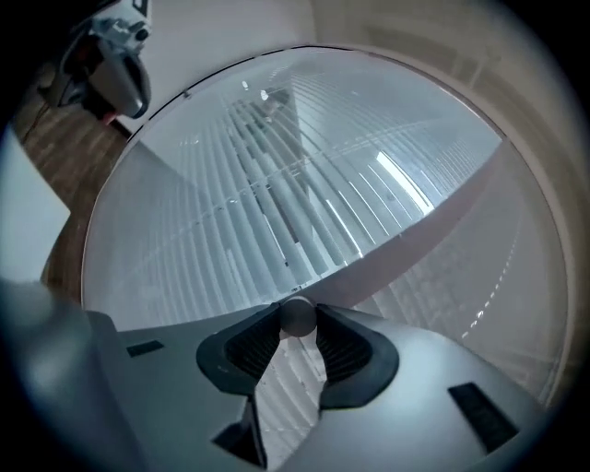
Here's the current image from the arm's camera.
quick q: the small round silver knob located at (297, 317) under 7 centimetres from the cam?
No.
What distance separates the spot at (319, 296) from the camera? I need it in centimetres. Just the number.
10.5
Distance of the spot at (370, 259) from the lens? I need it in centimetres. Just the number.
11.0
Tell me the depth offset from the spot at (313, 312) to the spot at (172, 259). I need it in centimetres. Just the number.
5.3
Depth of the spot at (328, 301) from the viewer? I need it in centimetres. Just the number.
10.3
Quick one: depth of the spot at (289, 305)? I need it in centimetres. Just the number.
10.4
What distance separates the spot at (282, 310) from the camera? I need it in centimetres. Just the number.
10.3
